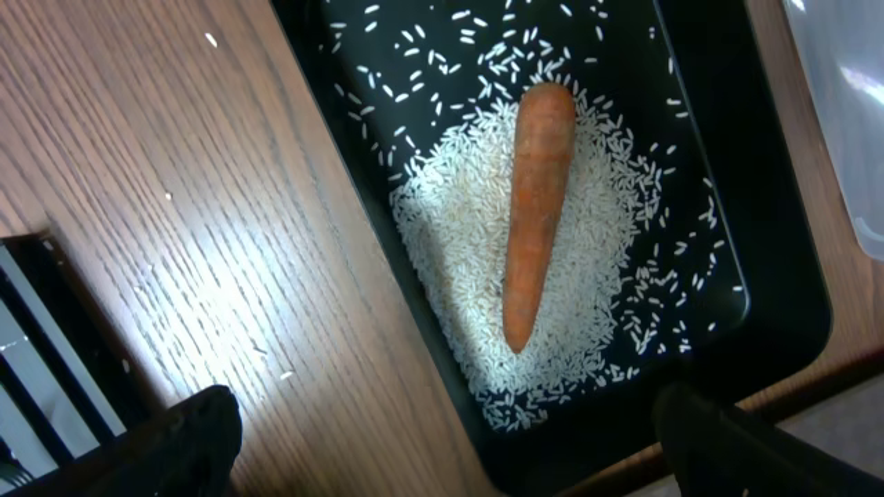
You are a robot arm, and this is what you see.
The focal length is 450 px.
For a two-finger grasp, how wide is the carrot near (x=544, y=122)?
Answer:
About 2.2 cm, judging by the image.
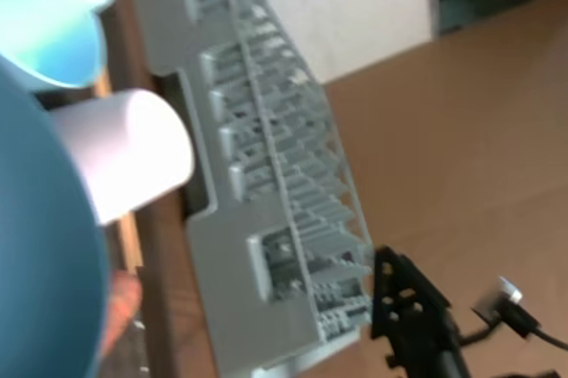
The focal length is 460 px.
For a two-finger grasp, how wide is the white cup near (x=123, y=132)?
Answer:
About 6.5 cm, judging by the image.
